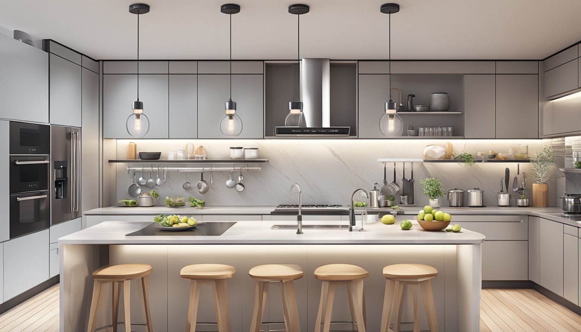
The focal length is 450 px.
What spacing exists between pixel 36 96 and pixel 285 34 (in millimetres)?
2553

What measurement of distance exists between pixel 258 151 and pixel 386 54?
1.99 metres

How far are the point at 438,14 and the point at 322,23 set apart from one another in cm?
102

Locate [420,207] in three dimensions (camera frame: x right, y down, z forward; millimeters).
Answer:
(1617, 519, 5562)

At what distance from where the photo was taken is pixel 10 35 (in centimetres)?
445

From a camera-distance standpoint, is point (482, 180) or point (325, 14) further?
point (482, 180)

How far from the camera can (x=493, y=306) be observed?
4492mm

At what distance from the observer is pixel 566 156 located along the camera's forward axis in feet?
17.4

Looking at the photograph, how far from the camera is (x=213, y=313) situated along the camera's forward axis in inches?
137

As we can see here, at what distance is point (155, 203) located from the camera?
5867 millimetres

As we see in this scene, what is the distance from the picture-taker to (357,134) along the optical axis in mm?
5543

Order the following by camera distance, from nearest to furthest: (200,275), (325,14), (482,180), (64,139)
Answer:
(200,275) → (325,14) → (64,139) → (482,180)

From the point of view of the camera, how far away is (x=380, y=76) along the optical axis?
5.54 metres

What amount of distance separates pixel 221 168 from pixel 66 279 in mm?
2815

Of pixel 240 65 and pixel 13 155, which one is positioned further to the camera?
pixel 240 65

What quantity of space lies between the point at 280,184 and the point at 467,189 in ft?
8.01

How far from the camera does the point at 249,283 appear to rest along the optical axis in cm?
346

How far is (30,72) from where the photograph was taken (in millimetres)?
4336

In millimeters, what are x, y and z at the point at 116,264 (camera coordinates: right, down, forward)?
(-1394, 788, 3580)

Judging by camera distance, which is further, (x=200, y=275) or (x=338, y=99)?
(x=338, y=99)

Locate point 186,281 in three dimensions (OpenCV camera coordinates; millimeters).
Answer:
(-811, 899, 3488)

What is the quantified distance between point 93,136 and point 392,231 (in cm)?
387

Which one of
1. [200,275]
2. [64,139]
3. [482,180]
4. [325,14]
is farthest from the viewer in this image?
[482,180]
